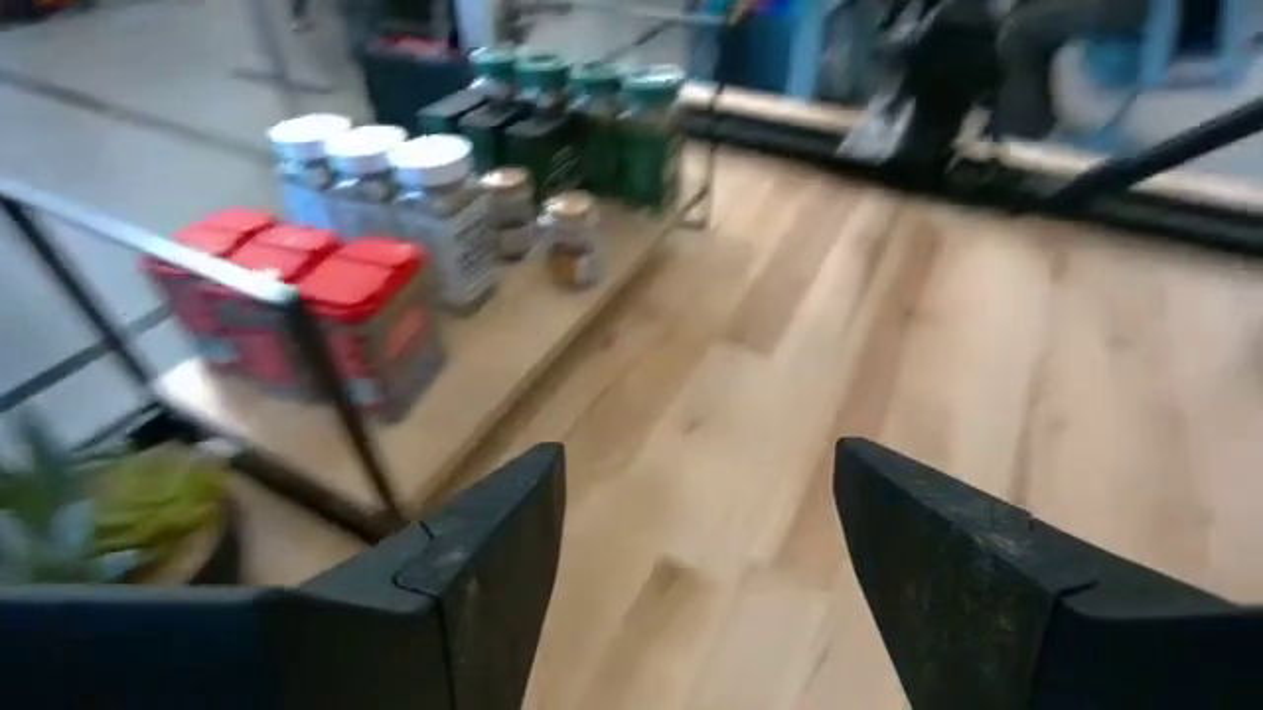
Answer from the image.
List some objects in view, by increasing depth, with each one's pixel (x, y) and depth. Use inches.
- green succulent plant: [101, 515], 10.8 in
- red-lidded spice container: [368, 298], 12.4 in
- red-lidded spice container: [318, 243], 13.6 in
- red-lidded spice container: [267, 354], 13.7 in
- red-lidded spice container: [222, 235], 13.9 in
- white-capped spice bottle: [439, 204], 15.2 in
- white-capped spice bottle: [362, 194], 15.5 in
- white-capped spice bottle: [304, 170], 15.7 in
- wooden spice rack: [498, 352], 16.0 in
- green-capped spice jar: [541, 142], 18.1 in
- green-capped spice jar: [486, 127], 18.4 in
- green-capped spice jar: [652, 139], 19.0 in
- green-capped spice jar: [596, 105], 19.1 in

